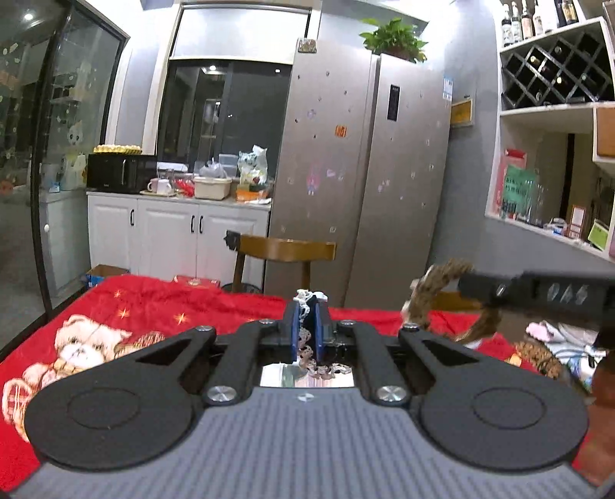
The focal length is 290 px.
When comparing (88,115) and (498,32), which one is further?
(88,115)

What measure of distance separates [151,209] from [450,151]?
1943 mm

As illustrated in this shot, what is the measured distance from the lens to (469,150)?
53.78 inches

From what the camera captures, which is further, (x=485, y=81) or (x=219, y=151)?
(x=219, y=151)

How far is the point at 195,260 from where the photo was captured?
5.987ft

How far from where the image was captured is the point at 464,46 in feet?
4.271

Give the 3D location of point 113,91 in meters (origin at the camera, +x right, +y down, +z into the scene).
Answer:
(-1.602, -1.239, 1.727)

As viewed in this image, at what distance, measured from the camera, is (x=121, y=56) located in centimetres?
164.2

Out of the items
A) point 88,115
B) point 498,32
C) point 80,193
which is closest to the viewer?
point 498,32

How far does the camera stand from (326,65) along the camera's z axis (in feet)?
4.167

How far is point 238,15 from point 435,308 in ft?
8.132

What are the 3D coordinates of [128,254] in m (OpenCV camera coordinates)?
(-1.277, 0.092, 1.760)

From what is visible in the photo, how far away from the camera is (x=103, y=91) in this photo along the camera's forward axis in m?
1.633

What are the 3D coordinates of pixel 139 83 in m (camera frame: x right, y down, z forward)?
(-1.381, -1.297, 1.803)

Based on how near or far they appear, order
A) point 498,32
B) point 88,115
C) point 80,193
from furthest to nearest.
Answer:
point 80,193 > point 88,115 > point 498,32

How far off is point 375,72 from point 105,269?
7.236 feet

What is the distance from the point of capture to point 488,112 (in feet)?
3.888

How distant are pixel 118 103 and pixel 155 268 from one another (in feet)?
4.636

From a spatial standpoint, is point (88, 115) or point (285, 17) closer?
point (88, 115)

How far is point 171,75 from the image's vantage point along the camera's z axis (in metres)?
1.909

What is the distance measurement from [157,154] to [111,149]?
496 mm

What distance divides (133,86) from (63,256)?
4.820ft

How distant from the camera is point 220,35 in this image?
1.810 meters
